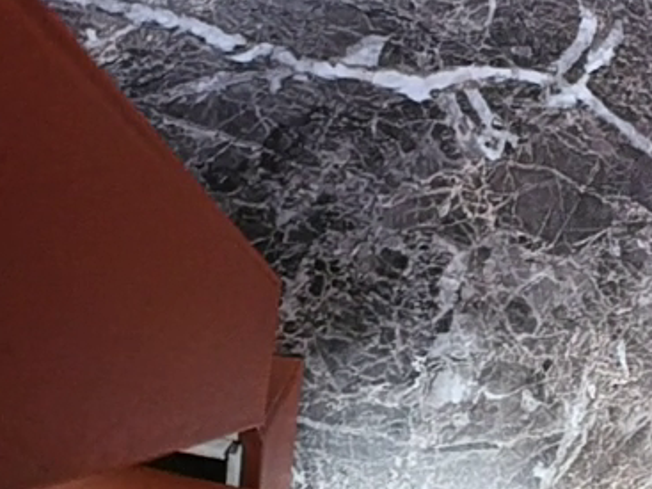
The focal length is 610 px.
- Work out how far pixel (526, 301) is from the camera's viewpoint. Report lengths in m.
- The depth is 0.164 meters.
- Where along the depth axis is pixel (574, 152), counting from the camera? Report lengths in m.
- 0.161 meters.
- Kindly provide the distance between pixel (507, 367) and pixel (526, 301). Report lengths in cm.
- Roughly 1.9 centimeters in a straight line.
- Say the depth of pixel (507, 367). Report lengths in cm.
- 16.5 centimeters or so.
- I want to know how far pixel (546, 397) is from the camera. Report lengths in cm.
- That's 16.5 centimeters.
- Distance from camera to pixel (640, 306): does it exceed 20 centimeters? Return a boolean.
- False
